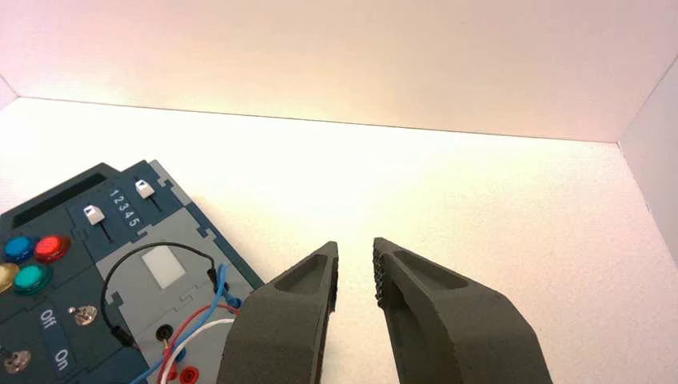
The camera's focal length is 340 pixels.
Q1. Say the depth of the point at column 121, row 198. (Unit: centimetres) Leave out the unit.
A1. 38.5

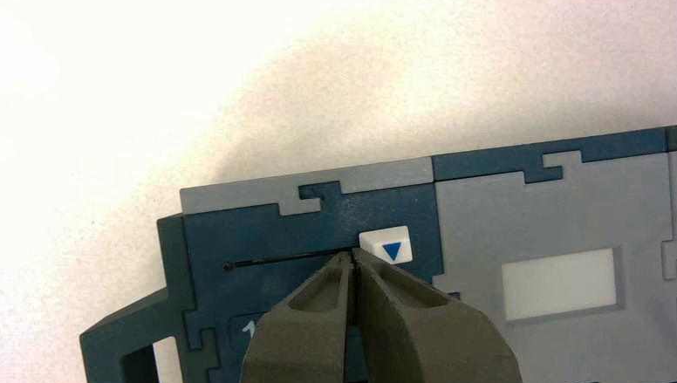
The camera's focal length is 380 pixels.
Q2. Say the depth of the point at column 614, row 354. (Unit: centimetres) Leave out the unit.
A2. 16.1

